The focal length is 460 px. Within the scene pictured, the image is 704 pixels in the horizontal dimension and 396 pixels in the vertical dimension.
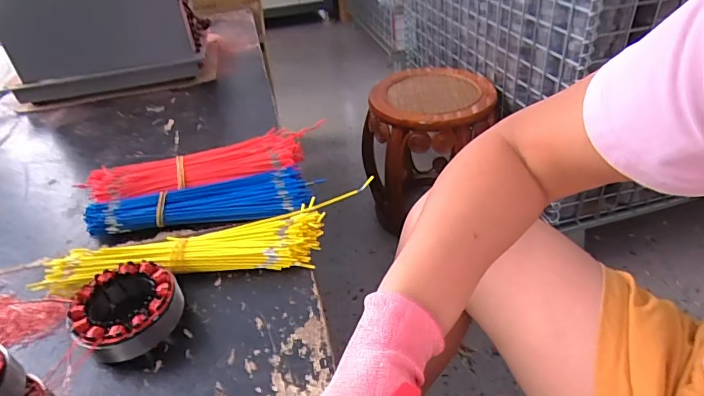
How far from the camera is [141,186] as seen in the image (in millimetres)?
544

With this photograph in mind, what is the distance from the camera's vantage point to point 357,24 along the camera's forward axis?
2584 millimetres

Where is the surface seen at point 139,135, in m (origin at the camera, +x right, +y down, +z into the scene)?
(-0.324, -0.095, 0.700)

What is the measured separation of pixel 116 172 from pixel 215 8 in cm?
89.1

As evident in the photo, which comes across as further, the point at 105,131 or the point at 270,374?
the point at 105,131

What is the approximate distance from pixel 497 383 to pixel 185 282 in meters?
0.727

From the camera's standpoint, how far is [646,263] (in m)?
1.136

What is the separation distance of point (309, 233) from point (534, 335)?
248mm

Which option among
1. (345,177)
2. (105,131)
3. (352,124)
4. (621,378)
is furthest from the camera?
(352,124)

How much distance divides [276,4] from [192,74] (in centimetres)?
198.7

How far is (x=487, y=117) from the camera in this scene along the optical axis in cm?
104.9

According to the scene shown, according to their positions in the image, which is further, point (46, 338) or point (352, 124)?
point (352, 124)

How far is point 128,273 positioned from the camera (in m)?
0.416

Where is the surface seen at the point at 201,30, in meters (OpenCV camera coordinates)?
(-0.287, -0.320, 0.876)

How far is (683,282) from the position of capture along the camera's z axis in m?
1.069

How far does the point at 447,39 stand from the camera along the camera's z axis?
134.6 cm

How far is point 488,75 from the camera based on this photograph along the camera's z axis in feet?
3.898

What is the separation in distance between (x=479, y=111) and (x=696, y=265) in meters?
0.650

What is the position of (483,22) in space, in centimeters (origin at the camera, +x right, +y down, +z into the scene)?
(32.4, -43.1, 112.3)

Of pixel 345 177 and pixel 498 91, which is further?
pixel 345 177

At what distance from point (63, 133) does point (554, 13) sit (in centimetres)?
90.7

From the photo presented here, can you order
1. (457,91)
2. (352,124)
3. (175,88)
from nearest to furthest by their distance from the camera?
(175,88), (457,91), (352,124)

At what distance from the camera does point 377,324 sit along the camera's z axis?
26.0cm
